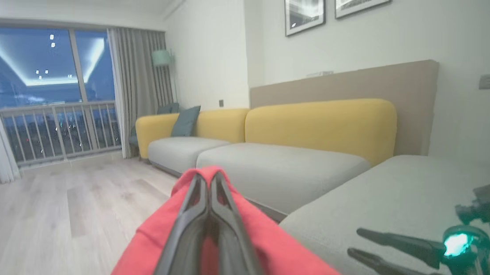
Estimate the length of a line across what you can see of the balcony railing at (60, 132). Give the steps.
Real size ~ 88.4 cm
Edges: (56, 104), (65, 159)
Size in pixels = sqrt((65 - 56)**2 + (159 - 104)**2) = 56 px
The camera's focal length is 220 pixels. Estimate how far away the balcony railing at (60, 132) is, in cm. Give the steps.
Distance from the camera = focal length * real size / size in pixels = 220 * 88.4 / 56 = 347.3 cm
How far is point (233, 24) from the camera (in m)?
2.605
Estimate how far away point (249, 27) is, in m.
2.516
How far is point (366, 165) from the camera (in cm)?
120.3
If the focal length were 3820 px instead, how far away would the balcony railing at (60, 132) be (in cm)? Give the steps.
Distance from the camera = focal length * real size / size in pixels = 3820 * 88.4 / 56 = 6030.1 cm
